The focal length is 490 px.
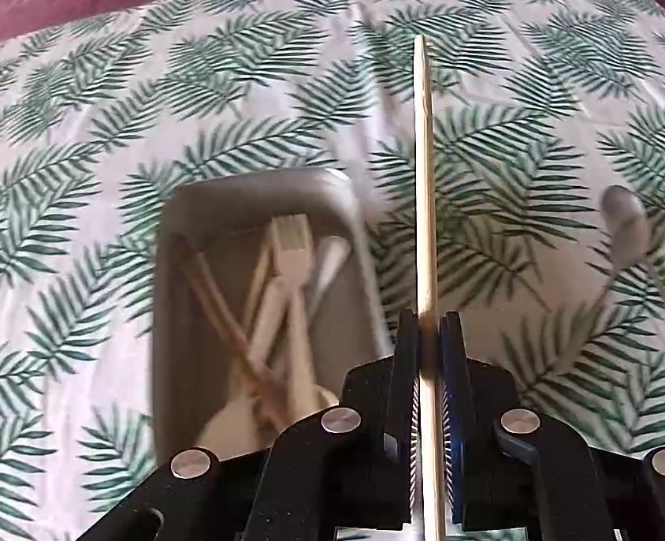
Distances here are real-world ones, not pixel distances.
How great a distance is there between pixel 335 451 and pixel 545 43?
1.777ft

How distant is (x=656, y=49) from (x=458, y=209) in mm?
415

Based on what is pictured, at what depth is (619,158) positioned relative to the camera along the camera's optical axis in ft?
1.196

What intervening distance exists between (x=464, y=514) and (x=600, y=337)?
258 mm

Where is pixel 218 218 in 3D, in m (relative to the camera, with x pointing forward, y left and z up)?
(0.319, 0.077, 0.033)

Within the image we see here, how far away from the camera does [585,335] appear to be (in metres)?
0.280

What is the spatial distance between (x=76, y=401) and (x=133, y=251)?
0.118 meters

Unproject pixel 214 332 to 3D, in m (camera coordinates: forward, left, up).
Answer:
(0.296, 0.074, -0.039)

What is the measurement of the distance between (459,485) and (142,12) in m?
0.668

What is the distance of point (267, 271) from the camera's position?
12.50 inches

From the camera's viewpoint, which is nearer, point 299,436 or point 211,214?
point 299,436

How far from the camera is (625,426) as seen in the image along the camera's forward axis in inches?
9.60

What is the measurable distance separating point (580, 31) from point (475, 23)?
140 millimetres

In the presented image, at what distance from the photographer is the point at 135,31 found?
52.3 centimetres

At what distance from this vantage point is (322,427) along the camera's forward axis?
0.086m

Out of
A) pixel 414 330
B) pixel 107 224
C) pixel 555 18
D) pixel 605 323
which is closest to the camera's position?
pixel 414 330

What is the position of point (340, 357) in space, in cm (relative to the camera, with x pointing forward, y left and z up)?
(28.6, -0.4, -5.2)

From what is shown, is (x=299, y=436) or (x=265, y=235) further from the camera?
(x=265, y=235)

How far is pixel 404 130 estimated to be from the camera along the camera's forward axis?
1.283 feet

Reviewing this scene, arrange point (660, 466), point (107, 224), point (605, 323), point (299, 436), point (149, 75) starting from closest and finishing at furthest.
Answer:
point (660, 466)
point (299, 436)
point (605, 323)
point (107, 224)
point (149, 75)

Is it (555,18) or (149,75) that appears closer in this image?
(149,75)

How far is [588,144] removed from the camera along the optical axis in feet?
1.229

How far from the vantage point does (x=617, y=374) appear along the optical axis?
0.262 metres
